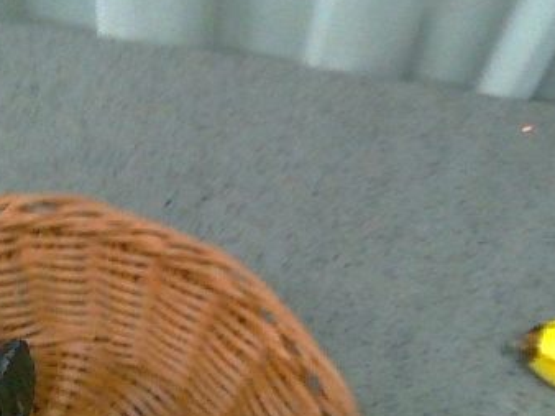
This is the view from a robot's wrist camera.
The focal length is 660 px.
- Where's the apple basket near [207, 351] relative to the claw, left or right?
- It's left for the apple basket near [207, 351].
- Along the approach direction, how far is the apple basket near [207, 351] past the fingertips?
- Approximately 11.0 cm.
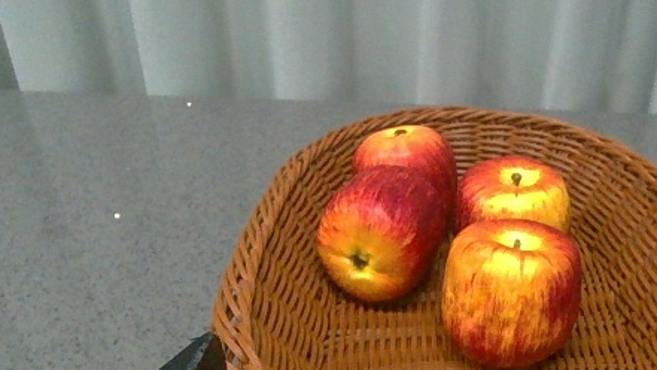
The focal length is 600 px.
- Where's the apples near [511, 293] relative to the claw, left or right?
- It's right for the apples near [511, 293].
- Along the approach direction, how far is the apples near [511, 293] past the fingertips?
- Approximately 12.8 cm.
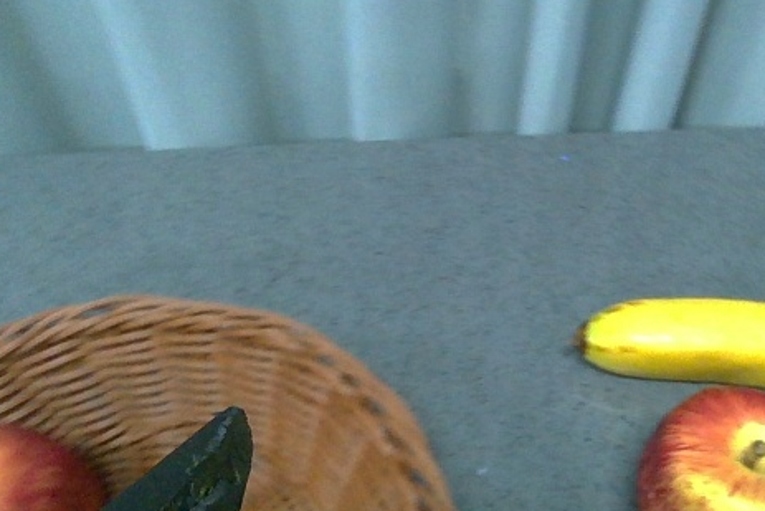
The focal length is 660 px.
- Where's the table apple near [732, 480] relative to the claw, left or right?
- It's right for the table apple near [732, 480].
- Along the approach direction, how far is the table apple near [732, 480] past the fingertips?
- Approximately 9.1 cm.
